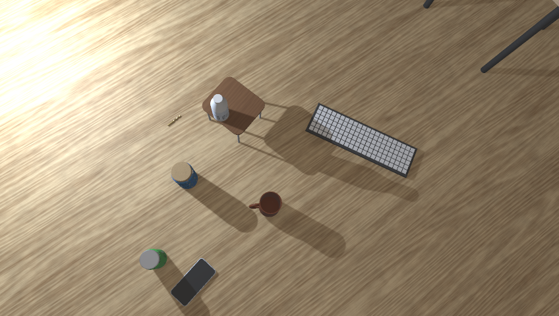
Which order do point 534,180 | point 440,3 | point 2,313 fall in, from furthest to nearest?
1. point 440,3
2. point 534,180
3. point 2,313

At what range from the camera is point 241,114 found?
1.34 metres

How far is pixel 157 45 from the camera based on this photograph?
60.60 inches

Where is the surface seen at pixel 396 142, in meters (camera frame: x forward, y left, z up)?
(1.493, -0.464, 0.061)

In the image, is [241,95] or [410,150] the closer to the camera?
[241,95]

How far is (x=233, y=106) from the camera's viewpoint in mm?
1347

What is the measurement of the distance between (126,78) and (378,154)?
1039 millimetres

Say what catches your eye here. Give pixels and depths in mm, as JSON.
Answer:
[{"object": "phone", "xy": [193, 282], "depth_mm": 1319}, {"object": "mug", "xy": [268, 204], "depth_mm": 1409}, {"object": "jar", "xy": [153, 259], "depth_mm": 1224}, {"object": "bottle", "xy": [219, 108], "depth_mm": 1228}]

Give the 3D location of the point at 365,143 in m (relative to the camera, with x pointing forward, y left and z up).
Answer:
(1.486, -0.339, 0.059)

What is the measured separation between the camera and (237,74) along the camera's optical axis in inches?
60.40

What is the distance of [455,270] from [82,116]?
152.7cm

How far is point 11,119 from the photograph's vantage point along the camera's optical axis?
4.662 feet

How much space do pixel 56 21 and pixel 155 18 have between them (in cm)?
39.3

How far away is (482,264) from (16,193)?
173.4 cm

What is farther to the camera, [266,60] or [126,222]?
[266,60]

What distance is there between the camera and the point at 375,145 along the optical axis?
148.7 centimetres

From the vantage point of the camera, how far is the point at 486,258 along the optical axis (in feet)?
4.67

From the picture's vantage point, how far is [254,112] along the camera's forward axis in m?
1.35
